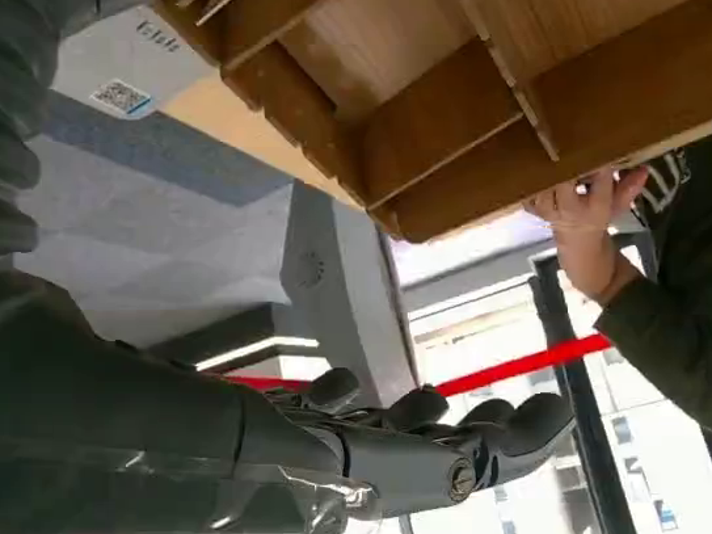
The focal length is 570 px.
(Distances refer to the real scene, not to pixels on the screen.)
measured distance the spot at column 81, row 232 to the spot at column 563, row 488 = 2.5 metres.
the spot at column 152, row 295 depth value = 2.9 metres.
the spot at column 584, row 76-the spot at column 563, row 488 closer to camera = The spot at column 584, row 76.
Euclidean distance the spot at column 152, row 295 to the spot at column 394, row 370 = 1.9 metres.
